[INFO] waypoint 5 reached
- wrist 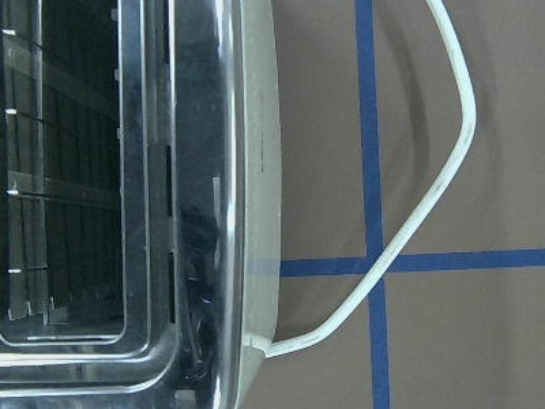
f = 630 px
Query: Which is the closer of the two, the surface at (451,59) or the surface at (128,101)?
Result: The surface at (128,101)
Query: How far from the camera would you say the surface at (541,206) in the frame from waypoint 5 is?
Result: About 35.5 cm
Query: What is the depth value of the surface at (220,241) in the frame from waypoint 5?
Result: About 18.8 cm
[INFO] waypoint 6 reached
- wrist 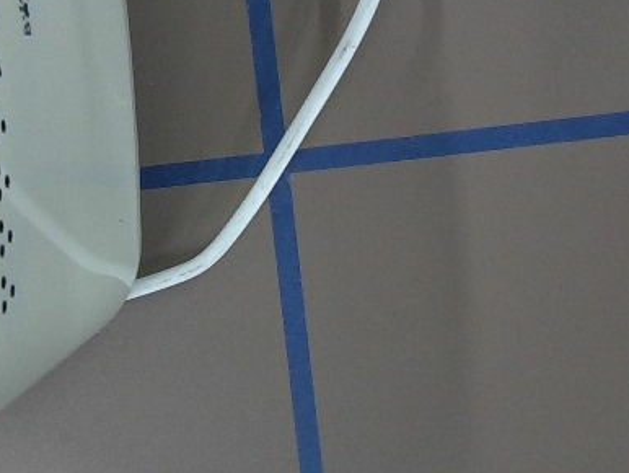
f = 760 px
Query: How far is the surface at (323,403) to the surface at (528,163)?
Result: About 13.7 cm
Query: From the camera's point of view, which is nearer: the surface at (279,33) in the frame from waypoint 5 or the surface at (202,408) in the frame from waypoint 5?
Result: The surface at (202,408) in the frame from waypoint 5
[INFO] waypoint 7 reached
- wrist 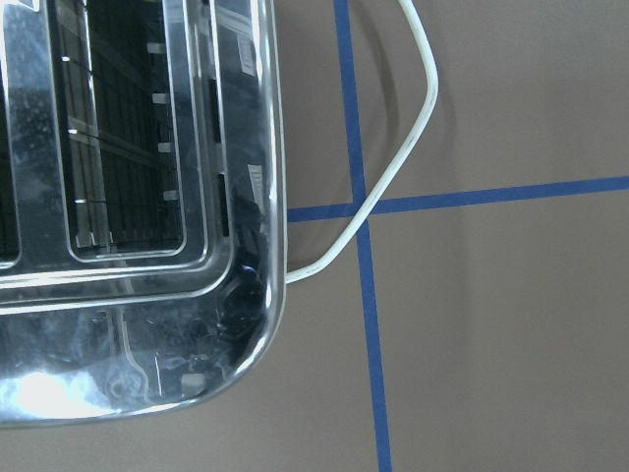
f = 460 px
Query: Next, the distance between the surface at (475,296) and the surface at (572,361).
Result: About 9.2 cm
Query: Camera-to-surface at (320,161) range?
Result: About 33.3 cm
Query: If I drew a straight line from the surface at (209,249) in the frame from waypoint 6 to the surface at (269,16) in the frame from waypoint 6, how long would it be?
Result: About 10.2 cm
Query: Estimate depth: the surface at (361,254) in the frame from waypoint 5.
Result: About 36.4 cm
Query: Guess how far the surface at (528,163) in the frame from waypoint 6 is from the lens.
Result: About 32.0 cm
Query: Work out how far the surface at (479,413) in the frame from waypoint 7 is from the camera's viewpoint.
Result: About 34.7 cm
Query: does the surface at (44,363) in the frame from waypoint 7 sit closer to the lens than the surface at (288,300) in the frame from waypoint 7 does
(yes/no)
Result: Yes
